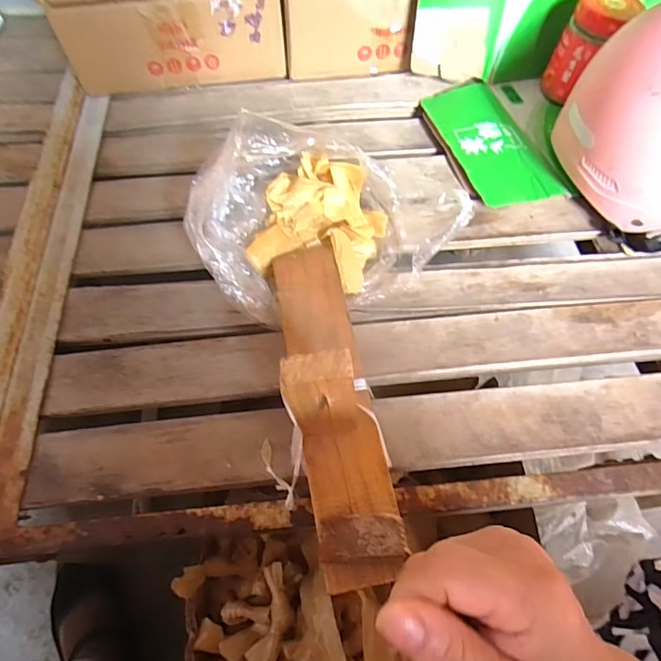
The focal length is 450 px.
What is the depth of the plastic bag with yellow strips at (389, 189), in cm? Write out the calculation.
Edges: (193, 180), (439, 250)
Physical size ≈ 24.3 cm
Apparent size = √((439 − 193)² + (250 − 180)²) = 256 px
Depth = focal length × physical size ÷ apparent size = 450 × 24.3 ÷ 256 = 42.7 cm
